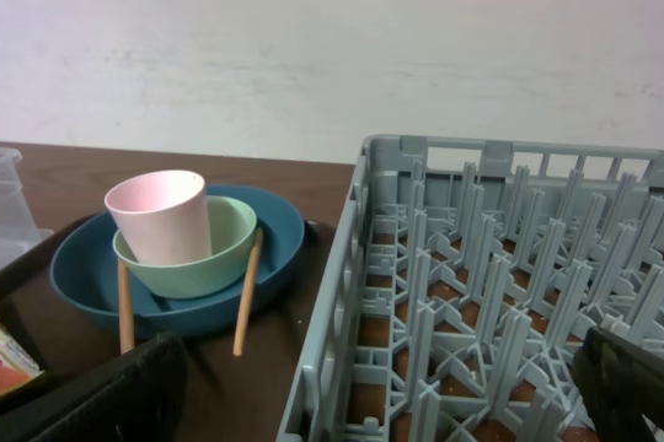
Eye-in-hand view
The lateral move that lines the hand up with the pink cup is 15.6 cm to the left.
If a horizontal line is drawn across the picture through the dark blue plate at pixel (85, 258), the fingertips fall below it.
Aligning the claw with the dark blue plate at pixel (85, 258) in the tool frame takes 25.2 cm to the left and 10.1 cm down.
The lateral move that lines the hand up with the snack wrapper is 24.9 cm to the left.
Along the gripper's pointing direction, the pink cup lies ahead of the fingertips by 20.6 cm.
